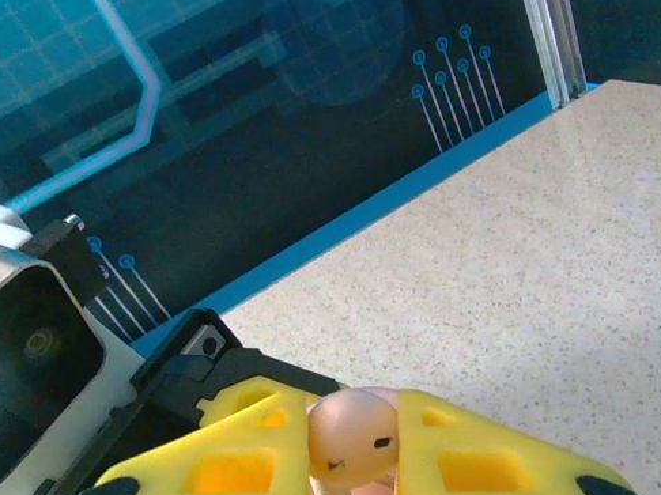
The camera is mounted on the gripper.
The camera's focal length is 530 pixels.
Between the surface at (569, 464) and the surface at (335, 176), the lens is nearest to the surface at (569, 464).
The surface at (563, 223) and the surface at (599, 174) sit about 0.08 meters from each other.
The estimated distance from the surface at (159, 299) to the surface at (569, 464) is 0.67 meters.
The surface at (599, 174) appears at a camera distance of 0.53 meters.
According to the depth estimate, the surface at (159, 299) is 0.69 meters from the camera.
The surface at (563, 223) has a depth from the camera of 0.50 meters.
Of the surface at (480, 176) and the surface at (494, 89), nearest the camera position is the surface at (480, 176).
